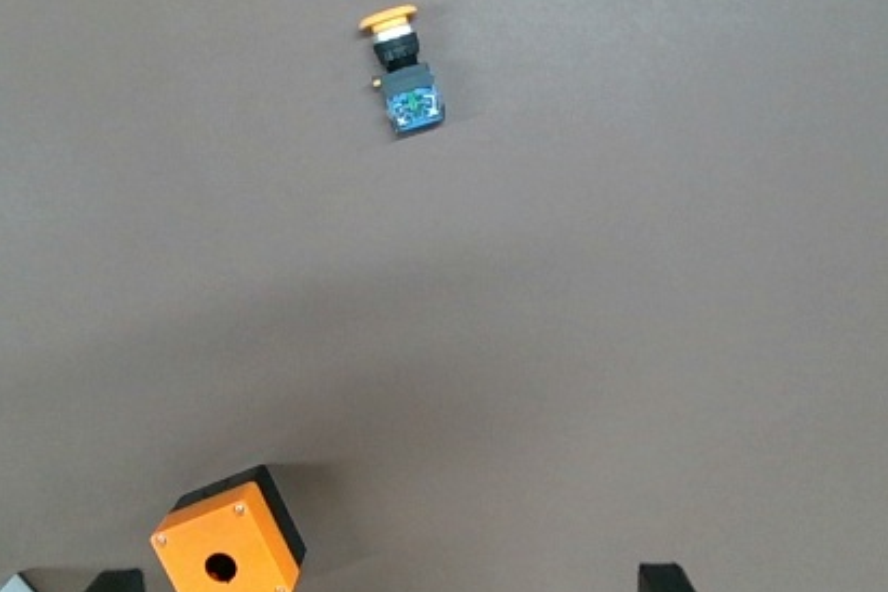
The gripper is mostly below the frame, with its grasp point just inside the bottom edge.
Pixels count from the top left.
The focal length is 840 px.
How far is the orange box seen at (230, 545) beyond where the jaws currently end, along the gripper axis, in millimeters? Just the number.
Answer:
375
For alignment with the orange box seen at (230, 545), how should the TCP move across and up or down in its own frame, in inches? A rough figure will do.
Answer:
left 5 / down 6
